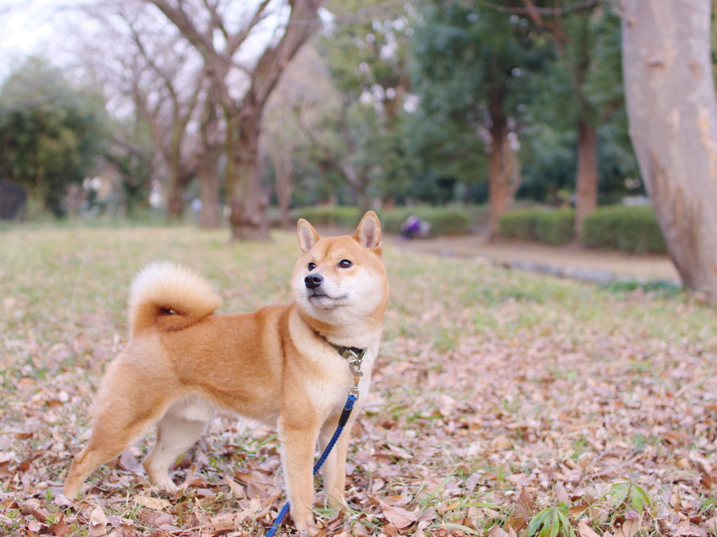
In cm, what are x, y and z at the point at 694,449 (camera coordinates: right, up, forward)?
(203, -110, 320)

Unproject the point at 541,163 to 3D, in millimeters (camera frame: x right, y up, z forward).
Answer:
(9627, 5567, 27660)

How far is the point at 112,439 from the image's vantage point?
7.65 ft

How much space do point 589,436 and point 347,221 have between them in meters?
28.9

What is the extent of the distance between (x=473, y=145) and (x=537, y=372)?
17372mm

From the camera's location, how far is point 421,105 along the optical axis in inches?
789

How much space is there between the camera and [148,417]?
2.35m

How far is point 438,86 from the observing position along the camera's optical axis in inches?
737

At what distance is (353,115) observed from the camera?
28801mm

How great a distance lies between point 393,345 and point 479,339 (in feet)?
3.20

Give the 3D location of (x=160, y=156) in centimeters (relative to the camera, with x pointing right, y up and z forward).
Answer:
(-1154, 650, 2983)

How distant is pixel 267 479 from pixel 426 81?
61.3 ft

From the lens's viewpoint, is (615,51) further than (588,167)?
No

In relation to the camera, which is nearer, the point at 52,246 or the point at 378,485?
the point at 378,485

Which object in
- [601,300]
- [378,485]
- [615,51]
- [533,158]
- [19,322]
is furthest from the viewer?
[533,158]

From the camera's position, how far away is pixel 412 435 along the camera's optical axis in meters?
3.40

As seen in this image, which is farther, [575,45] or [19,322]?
[575,45]

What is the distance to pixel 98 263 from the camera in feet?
26.0

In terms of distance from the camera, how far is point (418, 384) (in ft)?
13.9

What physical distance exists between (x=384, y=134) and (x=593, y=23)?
13.5 m

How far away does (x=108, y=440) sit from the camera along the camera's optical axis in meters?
2.33

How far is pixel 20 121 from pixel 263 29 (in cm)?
1199

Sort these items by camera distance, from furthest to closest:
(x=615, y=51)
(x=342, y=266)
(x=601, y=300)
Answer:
(x=615, y=51) → (x=601, y=300) → (x=342, y=266)
